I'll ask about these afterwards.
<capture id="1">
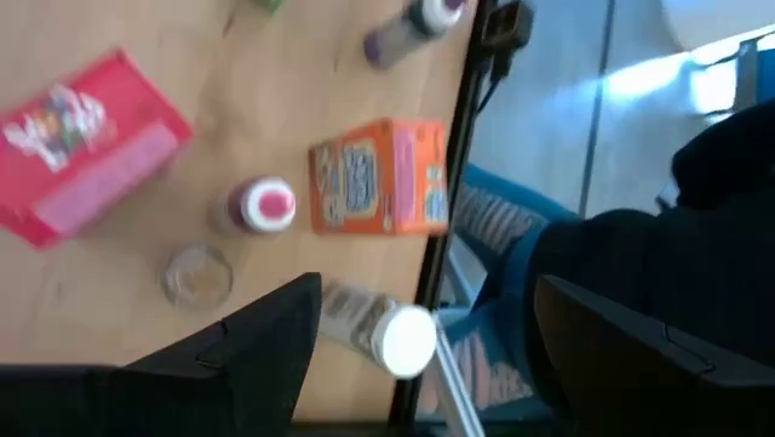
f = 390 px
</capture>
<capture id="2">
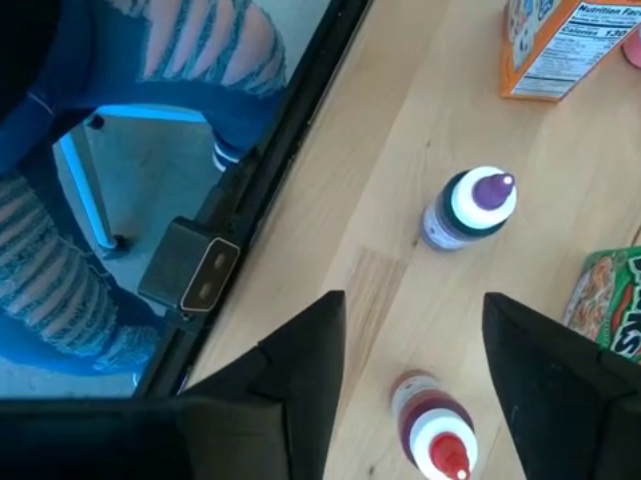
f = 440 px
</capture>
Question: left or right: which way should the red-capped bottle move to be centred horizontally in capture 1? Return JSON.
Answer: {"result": "right"}

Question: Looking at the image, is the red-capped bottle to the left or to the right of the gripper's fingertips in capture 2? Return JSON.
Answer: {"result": "right"}

